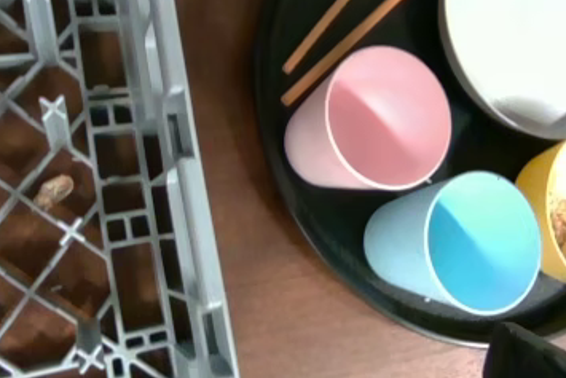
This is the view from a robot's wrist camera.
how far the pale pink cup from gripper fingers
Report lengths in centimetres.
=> About 24.3 centimetres.
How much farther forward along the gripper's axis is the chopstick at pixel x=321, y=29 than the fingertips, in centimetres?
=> About 30.2 centimetres.
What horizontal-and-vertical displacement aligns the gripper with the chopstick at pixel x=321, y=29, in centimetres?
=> Right by 5.8 centimetres / up by 0.2 centimetres.
